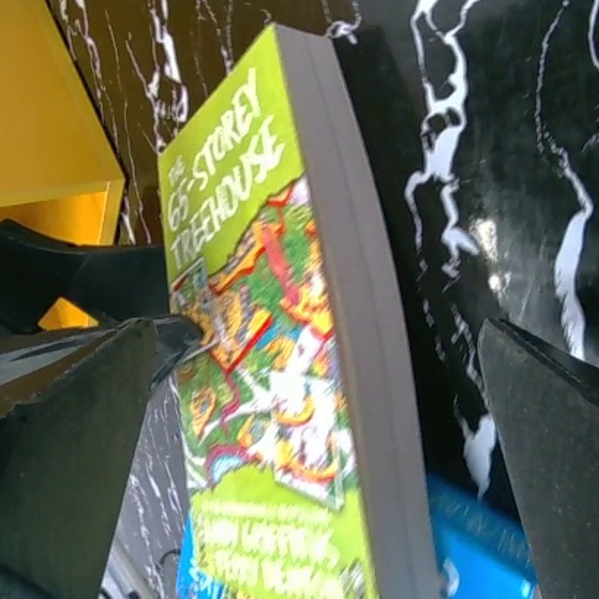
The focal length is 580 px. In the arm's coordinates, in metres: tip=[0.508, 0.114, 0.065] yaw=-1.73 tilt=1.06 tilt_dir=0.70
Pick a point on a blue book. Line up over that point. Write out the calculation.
Blue book: at (484, 555)
Spot straight below the gripper: (451, 287)
Error right in the image ≈ 0.032 m
Error up in the image ≈ -0.069 m
Image right, in the arm's axes = (cos(yaw), sin(yaw)) = (cos(-1.73), sin(-1.73)) = (-0.159, -0.987)
Image up, in the arm's axes = (-sin(yaw), cos(yaw)) = (0.987, -0.159)
Move = error right × image right + error up × image up = 0.032 × (-0.159, -0.987) + (-0.069) × (0.987, -0.159) = (-0.073, -0.021) m
New position = tip + move = (0.508, 0.114) + (-0.073, -0.021) = (0.435, 0.093) m
Distance to move = √((-0.073)² + (-0.021)²) = 0.076 m
Lined up already (within 0.02 m)? 0.076 ≥ 0.02, so no
